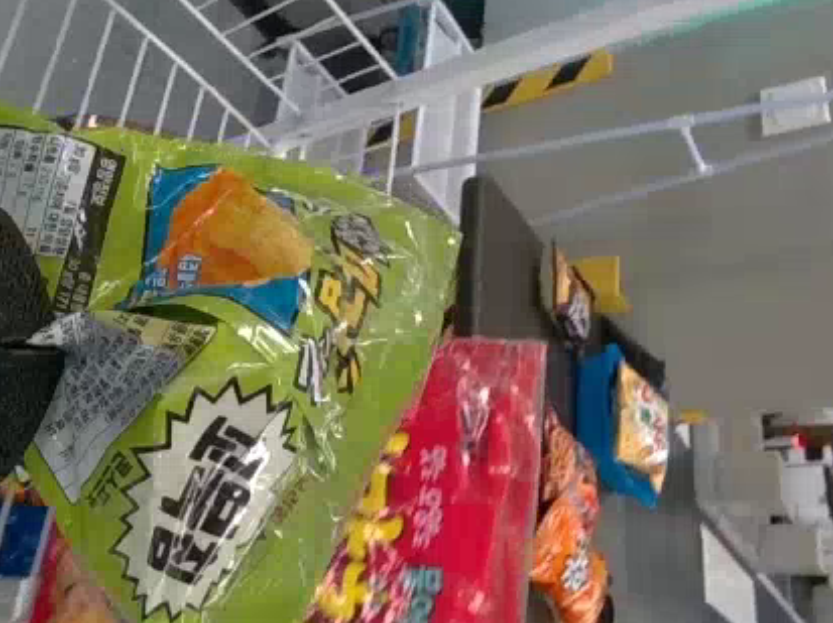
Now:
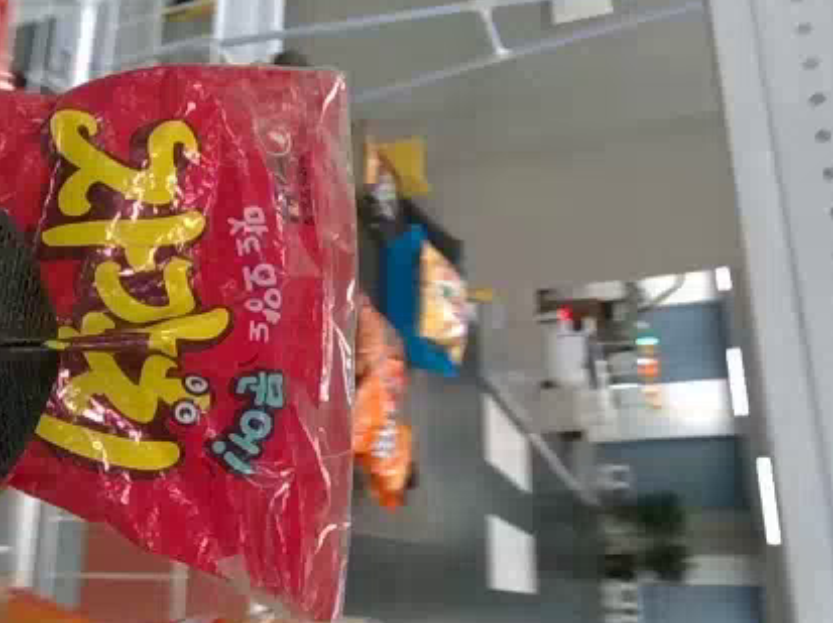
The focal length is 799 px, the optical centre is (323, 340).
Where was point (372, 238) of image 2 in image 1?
[564, 357]
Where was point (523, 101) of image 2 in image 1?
[729, 217]
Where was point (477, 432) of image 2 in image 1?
[689, 569]
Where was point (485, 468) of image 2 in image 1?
[701, 611]
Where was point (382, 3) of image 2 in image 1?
[577, 124]
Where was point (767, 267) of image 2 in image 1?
out of view
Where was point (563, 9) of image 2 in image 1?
[774, 120]
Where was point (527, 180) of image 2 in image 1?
[737, 298]
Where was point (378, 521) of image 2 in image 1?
out of view
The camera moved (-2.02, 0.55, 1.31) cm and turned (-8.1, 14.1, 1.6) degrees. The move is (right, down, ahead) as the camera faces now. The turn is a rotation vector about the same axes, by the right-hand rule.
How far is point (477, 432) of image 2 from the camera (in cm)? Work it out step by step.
In image 1: (689, 569)
Lens distortion: small
With the camera's turn undone = (689, 569) rotated by (8.1, -14.1, -1.6) degrees = (468, 431)
Disparity in x = 468 - 477 = -9 px, too small to triangulate
Depth ~ 584.5 cm
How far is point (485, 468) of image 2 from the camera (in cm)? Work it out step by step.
In image 1: (701, 611)
Lens distortion: small
With the camera's turn undone = (701, 611) rotated by (8.1, -14.1, -1.6) degrees = (478, 467)
Disparity in x = 478 - 485 = -7 px, too small to triangulate
Depth ~ 597.8 cm
